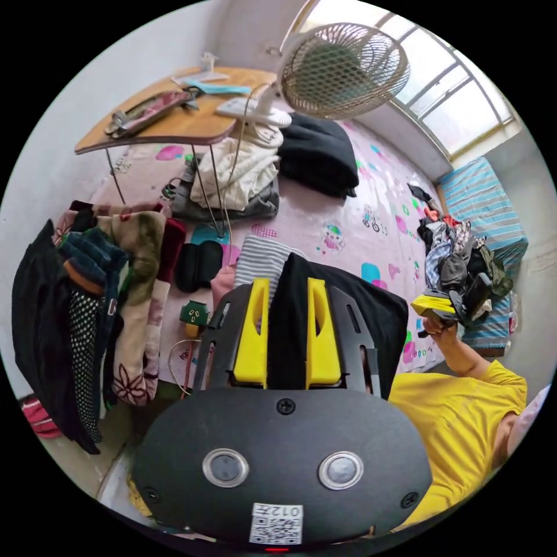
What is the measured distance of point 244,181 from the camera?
23.77 inches

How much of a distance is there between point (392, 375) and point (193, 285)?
0.72 metres

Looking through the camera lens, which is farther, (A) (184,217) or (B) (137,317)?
(A) (184,217)

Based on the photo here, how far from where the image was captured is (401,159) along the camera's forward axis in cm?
156.6

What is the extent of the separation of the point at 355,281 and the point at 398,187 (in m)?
1.79

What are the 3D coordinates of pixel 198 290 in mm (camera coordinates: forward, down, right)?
(605, 29, -337)

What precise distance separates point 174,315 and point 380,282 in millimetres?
1107

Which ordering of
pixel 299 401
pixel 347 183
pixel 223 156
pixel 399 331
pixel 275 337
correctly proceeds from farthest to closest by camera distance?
pixel 347 183 → pixel 223 156 → pixel 399 331 → pixel 275 337 → pixel 299 401

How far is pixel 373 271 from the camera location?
90.4cm

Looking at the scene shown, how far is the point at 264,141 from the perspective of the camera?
0.35 meters

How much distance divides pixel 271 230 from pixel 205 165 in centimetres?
44.9

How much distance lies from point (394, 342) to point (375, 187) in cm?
136.8

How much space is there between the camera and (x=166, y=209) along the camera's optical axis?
0.59 metres

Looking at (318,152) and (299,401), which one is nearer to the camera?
(299,401)

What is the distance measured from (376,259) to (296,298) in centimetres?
91.2

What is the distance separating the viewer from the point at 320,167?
74.1 centimetres

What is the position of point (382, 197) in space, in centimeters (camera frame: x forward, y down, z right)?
(111.6, -73.5, 86.4)

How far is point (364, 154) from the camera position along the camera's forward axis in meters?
1.23

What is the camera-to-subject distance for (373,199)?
106.4cm

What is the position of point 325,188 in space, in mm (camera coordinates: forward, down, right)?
(863, -575, 267)

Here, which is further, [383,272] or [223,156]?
[383,272]

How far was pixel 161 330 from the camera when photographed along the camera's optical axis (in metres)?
0.53

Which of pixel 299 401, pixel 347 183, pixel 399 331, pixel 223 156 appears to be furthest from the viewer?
pixel 347 183
